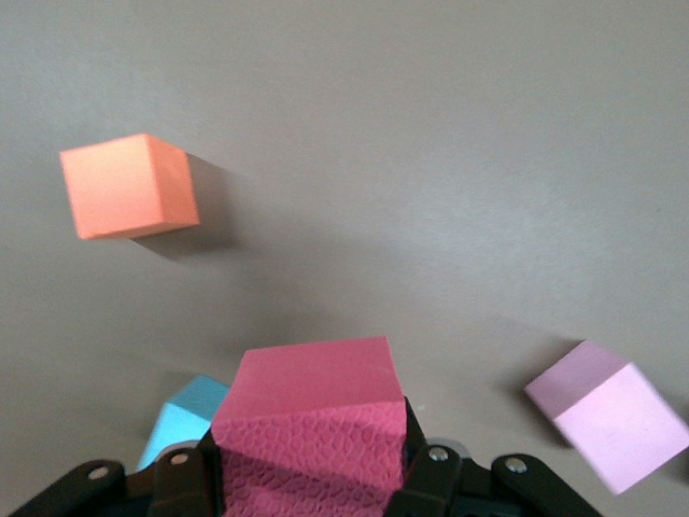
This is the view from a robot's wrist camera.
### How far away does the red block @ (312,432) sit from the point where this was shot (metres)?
0.122 metres.

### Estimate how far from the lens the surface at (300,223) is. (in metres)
0.324 metres.

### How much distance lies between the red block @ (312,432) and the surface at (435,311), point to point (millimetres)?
213 millimetres.

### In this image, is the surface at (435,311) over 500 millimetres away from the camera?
No.

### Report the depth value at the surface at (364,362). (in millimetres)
154 millimetres.

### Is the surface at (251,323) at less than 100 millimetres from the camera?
No.

